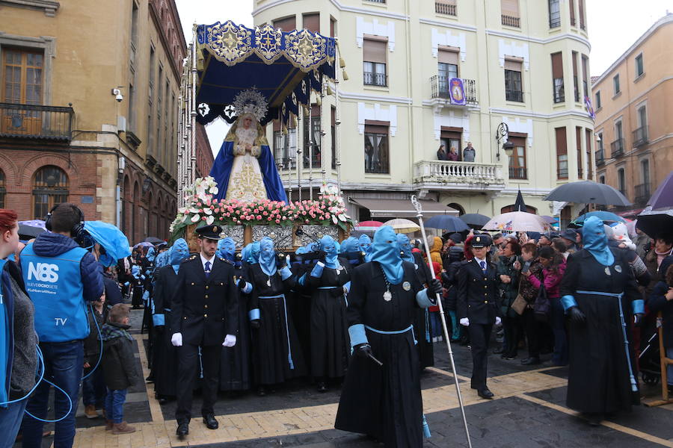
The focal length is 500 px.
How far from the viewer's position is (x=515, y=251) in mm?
8711

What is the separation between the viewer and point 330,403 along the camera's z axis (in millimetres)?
6184

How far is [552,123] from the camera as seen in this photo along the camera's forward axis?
25219 mm

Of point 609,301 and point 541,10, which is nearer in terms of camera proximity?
point 609,301

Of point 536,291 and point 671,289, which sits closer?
point 671,289

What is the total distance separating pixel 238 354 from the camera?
21.9 feet

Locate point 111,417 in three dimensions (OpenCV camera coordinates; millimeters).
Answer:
(-2296, 1983, 5121)

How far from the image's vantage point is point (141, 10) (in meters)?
23.1

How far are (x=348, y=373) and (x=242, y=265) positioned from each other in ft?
9.01

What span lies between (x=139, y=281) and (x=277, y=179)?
4.81 m

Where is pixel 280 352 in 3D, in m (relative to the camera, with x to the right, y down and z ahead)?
(-0.76, 1.75, 6.80)

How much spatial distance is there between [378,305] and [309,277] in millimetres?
2385

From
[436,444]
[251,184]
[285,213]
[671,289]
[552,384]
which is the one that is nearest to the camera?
[436,444]

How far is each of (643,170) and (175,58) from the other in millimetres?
32341

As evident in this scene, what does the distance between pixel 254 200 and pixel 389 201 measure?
531 inches

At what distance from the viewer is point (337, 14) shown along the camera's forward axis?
22000 millimetres

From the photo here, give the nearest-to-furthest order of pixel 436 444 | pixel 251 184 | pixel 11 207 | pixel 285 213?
pixel 436 444
pixel 285 213
pixel 251 184
pixel 11 207

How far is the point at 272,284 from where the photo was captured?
6.88 metres

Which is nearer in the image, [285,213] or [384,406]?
[384,406]

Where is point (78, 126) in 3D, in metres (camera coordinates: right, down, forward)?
(-9.49, -3.58, 18.41)

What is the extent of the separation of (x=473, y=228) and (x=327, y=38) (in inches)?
502

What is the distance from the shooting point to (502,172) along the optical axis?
24250mm

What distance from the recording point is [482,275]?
21.5 feet
